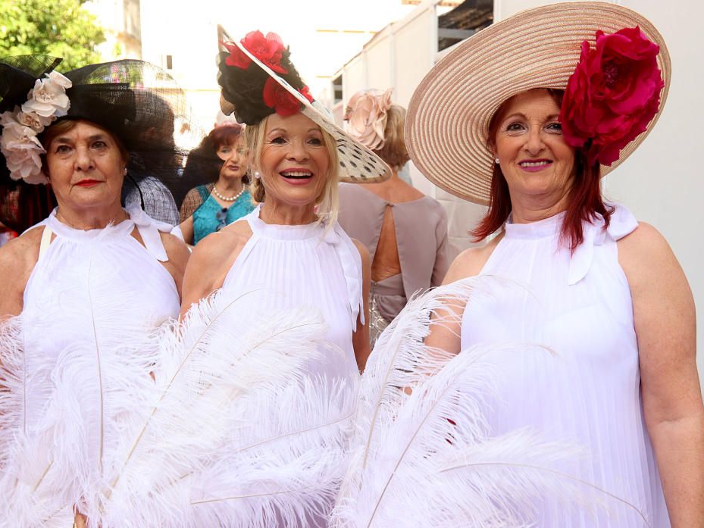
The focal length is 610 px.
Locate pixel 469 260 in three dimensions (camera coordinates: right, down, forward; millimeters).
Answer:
(343, -11, 1770)

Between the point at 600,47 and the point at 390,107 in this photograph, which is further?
the point at 390,107

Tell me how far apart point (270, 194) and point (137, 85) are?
0.63m

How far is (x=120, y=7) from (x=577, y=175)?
21.7 metres

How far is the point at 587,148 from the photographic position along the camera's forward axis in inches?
63.0

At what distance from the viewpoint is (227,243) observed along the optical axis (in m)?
2.09

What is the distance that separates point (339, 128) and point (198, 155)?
76 centimetres

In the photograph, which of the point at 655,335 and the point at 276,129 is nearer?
the point at 655,335

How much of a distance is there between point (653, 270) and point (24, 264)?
1.93 meters

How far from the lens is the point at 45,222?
86.2 inches

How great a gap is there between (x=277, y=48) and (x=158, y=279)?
2.95 feet

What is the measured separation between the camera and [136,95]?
2184 millimetres

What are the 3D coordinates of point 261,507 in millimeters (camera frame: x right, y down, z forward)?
(-132, 358, 893)

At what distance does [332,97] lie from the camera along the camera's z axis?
37.8ft

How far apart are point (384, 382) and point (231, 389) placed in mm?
246

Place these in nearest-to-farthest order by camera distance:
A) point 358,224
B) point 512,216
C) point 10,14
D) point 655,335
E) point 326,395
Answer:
1. point 326,395
2. point 655,335
3. point 512,216
4. point 358,224
5. point 10,14

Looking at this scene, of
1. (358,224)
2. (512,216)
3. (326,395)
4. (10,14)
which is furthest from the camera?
(10,14)

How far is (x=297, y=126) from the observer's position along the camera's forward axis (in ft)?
6.78

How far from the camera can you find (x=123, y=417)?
95 cm

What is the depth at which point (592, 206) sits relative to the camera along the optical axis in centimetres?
160

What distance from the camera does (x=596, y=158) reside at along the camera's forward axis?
1578 mm

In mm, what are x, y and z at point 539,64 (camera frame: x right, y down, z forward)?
(507, -538, 1634)

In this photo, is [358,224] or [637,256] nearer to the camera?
[637,256]
